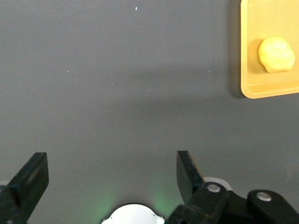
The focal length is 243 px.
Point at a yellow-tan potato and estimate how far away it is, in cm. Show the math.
Location: (276, 54)
Edge pixels: (273, 37), (279, 71)
Size in the image = sqrt((279 - 273)**2 + (71 - 37)**2) = 35 px
Real size ~ 8.4 cm
Depth = focal length * real size / size in the image = 243 * 8.4 / 35 = 58.3 cm
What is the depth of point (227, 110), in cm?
63.7
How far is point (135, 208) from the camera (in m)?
0.694
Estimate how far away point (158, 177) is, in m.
0.688
